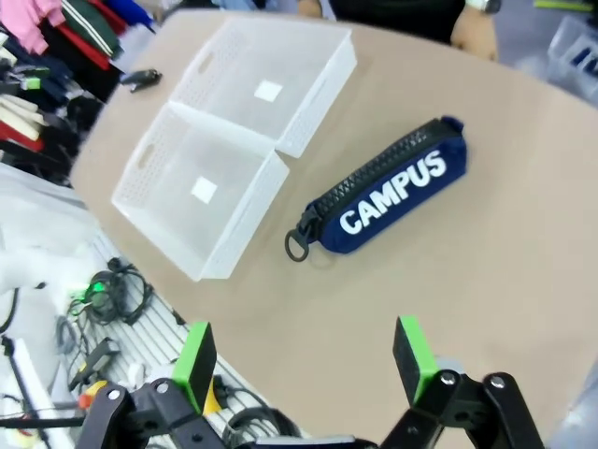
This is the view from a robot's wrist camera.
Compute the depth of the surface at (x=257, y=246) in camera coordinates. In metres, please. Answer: Approximately 0.502 m.
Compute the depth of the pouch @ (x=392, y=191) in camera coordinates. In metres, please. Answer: Approximately 0.405 m.
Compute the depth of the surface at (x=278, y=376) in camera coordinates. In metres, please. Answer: Approximately 0.436 m.
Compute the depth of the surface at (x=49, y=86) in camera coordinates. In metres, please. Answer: Approximately 1.318 m.
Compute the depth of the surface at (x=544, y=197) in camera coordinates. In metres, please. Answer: Approximately 0.345 m.
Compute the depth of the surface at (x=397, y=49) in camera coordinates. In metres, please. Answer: Approximately 0.482 m.
